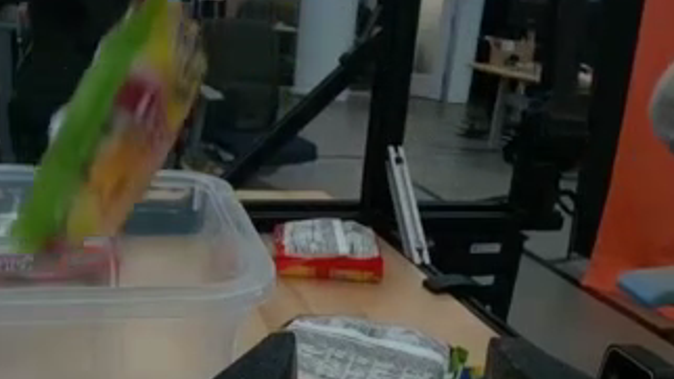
front-most of the spot at (319, 13), the spot at (446, 333): the spot at (446, 333)
the spot at (635, 220) depth (from camera): 303.2 centimeters
the spot at (285, 264) depth (from camera): 66.9 centimeters
the spot at (555, 158) z distance from camera: 90.7 centimeters
true distance the spot at (285, 264) to the spot at (319, 13): 473.0 centimeters
how much farther the spot at (352, 333) is than the spot at (176, 254): 6.9 centimeters
point-to-point distance the spot at (352, 333)–the spot at (176, 254): 13.8 centimeters
direct distance the spot at (555, 158)–the spot at (446, 333): 42.3 centimeters
